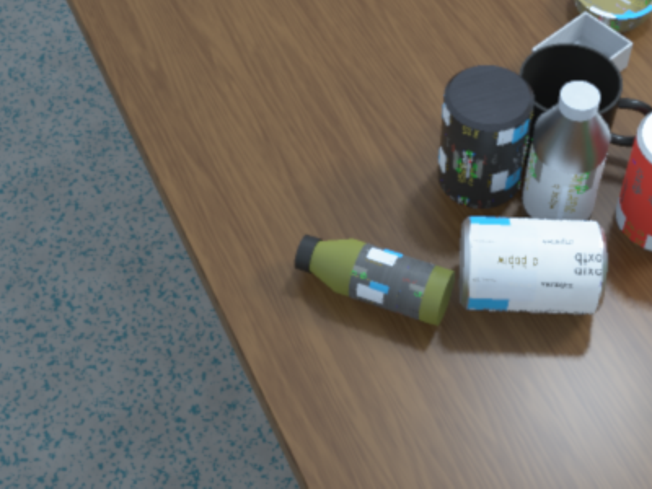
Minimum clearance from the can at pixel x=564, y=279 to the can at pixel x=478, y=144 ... 1.7 inches
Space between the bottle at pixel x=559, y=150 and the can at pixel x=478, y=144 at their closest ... 0.3 inches
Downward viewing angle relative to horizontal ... 54°
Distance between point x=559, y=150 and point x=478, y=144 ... 2.7 inches
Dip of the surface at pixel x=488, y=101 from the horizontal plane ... 0°
